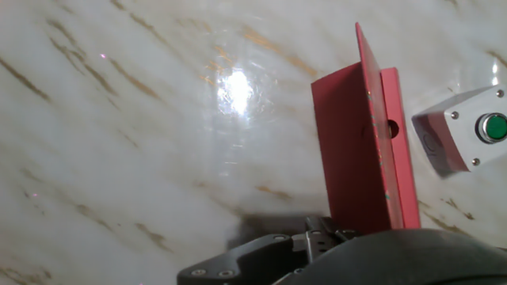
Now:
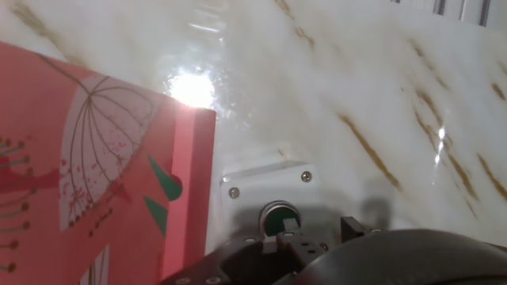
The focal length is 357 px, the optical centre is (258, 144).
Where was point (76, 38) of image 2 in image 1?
[288, 42]
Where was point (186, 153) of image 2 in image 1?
[394, 102]
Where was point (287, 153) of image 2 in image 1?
[455, 88]
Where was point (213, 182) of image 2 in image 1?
[406, 122]
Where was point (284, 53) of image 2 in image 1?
[436, 15]
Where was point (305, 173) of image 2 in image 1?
[498, 92]
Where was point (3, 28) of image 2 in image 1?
[238, 48]
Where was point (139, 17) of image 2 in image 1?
[327, 16]
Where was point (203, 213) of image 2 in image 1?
[408, 144]
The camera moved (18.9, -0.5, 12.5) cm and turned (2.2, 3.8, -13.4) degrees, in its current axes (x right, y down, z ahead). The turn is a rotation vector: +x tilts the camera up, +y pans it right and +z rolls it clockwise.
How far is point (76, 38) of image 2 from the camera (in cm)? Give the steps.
In image 1: (288, 42)
Lens distortion: small
With the camera's turn undone = (288, 42) rotated by (-2.2, -3.8, 13.4) degrees = (285, 64)
Shift in x = 285 - 76 = 209 px
Pixels from centre = 285 - 258 = 27 px
Depth = (focal length * move right - pixels from centre * move ahead) / shift = (357 * 18.9 - 27 * 12.5) / 209 = (6747.3 - 337.5) / 209 = 6409.8 / 209 = 30.7 cm
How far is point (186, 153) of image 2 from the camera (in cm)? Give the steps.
In image 1: (394, 102)
Lens distortion: small
With the camera's turn undone = (394, 102) rotated by (-2.2, -3.8, 13.4) degrees = (372, 146)
Shift in x = 372 - 186 = 186 px
Pixels from centre = 372 - 258 = 114 px
Depth = (focal length * move right - pixels from centre * move ahead) / shift = (357 * 18.9 - 114 * 12.5) / 186 = (6747.3 - 1425) / 186 = 5322.3 / 186 = 28.6 cm
